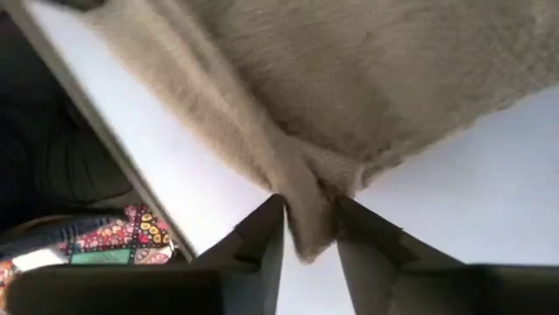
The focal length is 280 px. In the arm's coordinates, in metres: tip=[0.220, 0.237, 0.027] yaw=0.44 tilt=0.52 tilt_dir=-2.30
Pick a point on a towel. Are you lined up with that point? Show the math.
Towel: at (307, 206)
Spot straight below the gripper: (307, 206)
Gap right in the picture ≈ -0.001 m
Gap up in the picture ≈ 0.000 m
Picture right, in the arm's axes = (cos(yaw), sin(yaw)) = (cos(0.44), sin(0.44)) = (0.905, 0.426)
Picture up, in the arm's axes = (-sin(yaw), cos(yaw)) = (-0.426, 0.905)
Move = gap right × picture right + gap up × picture up = -0.001 × (0.905, 0.426) + 0.000 × (-0.426, 0.905) = (-0.001, 0.000) m
Goal = tip + move = (0.220, 0.237) + (-0.001, 0.000) = (0.219, 0.237) m
Distance to move = √((-0.001)² + 0.000²) = 0.001 m
Lined up (within 0.02 m)? 0.001 < 0.02, so yes
